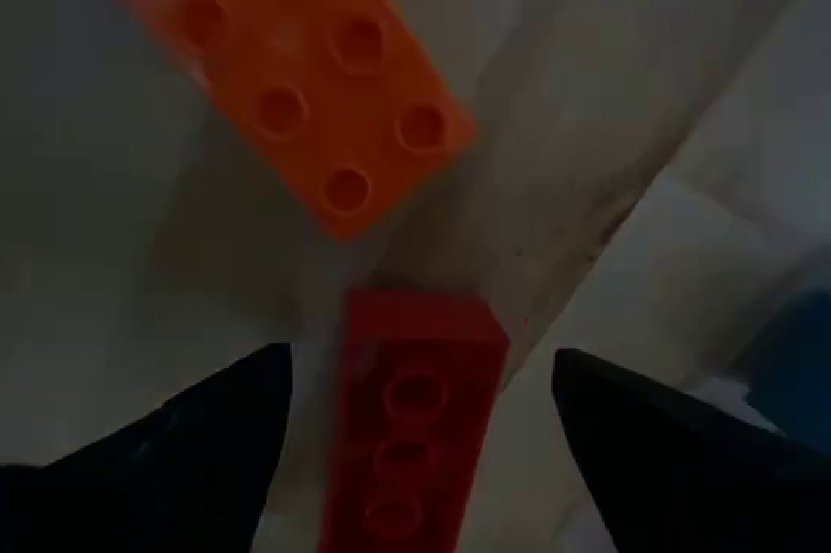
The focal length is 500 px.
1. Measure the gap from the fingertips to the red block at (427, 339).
1.8 centimeters
